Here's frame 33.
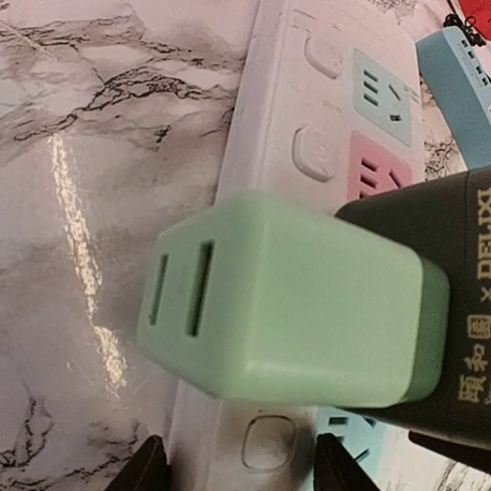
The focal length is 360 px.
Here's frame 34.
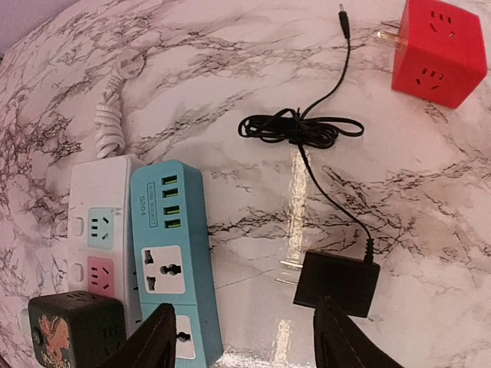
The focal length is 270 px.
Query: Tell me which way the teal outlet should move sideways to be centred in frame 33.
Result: left
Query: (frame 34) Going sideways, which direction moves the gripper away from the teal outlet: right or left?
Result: right
